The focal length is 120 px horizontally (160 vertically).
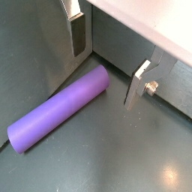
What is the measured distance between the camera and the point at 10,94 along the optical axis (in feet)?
0.540

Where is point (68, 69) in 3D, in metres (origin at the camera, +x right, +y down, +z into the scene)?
(-0.046, -0.038, 0.215)

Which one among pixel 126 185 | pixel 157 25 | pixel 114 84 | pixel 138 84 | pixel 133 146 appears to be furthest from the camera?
pixel 114 84

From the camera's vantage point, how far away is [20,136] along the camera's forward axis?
0.145m

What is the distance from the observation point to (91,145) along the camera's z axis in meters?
0.168

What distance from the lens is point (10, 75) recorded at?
16.4 centimetres

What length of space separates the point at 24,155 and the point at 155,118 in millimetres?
199

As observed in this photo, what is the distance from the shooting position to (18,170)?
15.4 cm

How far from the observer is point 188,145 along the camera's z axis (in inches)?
6.54

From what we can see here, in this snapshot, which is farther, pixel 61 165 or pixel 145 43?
pixel 145 43

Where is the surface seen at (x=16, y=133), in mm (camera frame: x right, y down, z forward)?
(-95, 34, 144)

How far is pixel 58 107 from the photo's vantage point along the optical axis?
164 millimetres

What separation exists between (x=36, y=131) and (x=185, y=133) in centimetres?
21.3

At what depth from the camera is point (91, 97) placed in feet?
0.613

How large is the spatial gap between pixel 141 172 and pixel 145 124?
0.054 meters

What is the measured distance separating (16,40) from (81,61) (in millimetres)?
108

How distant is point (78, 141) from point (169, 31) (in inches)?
5.76

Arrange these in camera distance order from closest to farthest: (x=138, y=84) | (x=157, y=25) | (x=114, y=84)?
(x=157, y=25)
(x=138, y=84)
(x=114, y=84)

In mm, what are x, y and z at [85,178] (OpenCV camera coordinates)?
(-11, 78, 149)

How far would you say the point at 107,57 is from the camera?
22.9 cm

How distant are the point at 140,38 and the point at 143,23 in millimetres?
153

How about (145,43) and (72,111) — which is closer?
(72,111)

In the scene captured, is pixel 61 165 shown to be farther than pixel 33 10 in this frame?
No
